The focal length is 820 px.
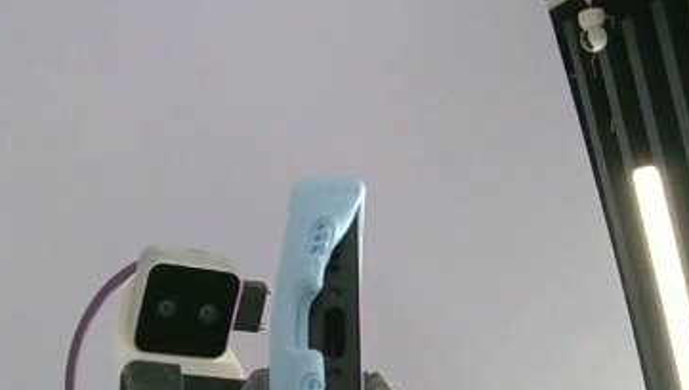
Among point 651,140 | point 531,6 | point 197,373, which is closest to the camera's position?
point 197,373

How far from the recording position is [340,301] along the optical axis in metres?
0.122

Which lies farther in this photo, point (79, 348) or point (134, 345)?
point (79, 348)

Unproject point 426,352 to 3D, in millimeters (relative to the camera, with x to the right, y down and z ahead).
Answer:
(89, 173, 886)

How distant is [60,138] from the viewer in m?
0.822

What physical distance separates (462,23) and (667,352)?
220.6cm

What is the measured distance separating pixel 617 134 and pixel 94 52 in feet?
7.428

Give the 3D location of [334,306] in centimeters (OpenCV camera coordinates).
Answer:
(-0.1, 1.7, 12.1)

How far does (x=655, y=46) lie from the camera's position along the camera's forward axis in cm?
252.5

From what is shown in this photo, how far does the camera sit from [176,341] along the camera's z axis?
348 mm

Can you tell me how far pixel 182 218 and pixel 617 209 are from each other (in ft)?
7.552

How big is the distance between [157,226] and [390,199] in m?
0.248

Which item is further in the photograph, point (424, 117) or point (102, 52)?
point (424, 117)

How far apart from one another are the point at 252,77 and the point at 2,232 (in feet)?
0.970

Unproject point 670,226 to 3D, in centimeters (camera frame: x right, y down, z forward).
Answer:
(103.9, 10.4, 262.4)

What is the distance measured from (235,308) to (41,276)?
1.676 feet

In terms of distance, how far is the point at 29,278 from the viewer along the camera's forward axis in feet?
2.626

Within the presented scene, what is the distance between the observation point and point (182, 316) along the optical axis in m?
0.349

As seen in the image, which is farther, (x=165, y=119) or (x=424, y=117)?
(x=424, y=117)

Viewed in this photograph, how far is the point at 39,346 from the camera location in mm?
795

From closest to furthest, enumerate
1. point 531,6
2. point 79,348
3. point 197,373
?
point 197,373 < point 79,348 < point 531,6

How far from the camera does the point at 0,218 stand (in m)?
0.800

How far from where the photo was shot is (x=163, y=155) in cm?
84.4
